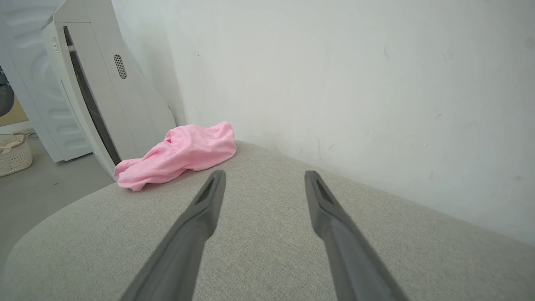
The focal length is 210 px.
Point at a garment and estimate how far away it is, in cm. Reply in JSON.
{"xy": [180, 152], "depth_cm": 39.4}
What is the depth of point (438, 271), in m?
0.230
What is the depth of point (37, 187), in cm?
108.5
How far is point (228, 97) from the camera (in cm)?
76.0
